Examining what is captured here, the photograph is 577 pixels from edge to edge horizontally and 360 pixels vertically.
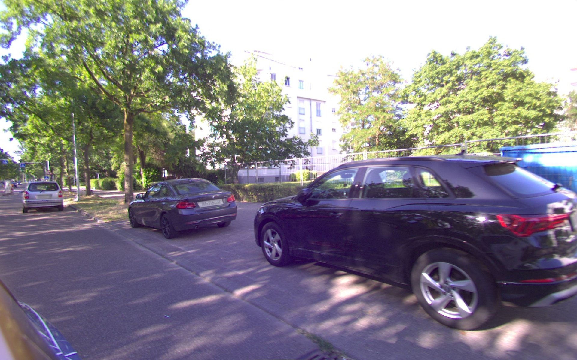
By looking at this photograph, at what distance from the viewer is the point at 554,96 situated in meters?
21.3

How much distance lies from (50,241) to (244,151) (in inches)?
613

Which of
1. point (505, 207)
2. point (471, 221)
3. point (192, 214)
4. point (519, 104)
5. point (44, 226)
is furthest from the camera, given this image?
point (519, 104)

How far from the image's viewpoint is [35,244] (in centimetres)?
745

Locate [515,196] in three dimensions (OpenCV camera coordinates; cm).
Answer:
(188, 13, 244)

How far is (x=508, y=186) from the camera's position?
2582mm

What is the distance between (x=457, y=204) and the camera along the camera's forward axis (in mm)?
2669

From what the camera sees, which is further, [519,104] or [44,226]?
[519,104]

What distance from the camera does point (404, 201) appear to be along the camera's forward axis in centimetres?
309

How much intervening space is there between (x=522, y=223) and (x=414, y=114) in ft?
80.9

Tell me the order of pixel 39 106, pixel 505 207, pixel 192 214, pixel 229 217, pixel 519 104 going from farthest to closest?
pixel 39 106, pixel 519 104, pixel 229 217, pixel 192 214, pixel 505 207

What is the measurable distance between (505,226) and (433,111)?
22644 mm

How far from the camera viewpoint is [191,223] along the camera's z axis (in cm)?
696

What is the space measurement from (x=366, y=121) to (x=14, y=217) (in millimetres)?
27057

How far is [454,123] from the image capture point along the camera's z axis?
24.0 meters

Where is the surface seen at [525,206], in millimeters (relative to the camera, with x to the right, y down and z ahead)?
(1923, 217, 2390)

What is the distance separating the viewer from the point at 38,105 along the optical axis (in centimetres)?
2283

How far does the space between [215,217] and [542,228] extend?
20.6 ft

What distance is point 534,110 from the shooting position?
17979 mm

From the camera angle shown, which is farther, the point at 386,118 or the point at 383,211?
the point at 386,118

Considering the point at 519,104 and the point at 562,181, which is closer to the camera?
the point at 562,181

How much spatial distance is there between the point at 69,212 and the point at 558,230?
19688mm

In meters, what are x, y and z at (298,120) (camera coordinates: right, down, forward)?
(2.06, -8.14, 43.02)
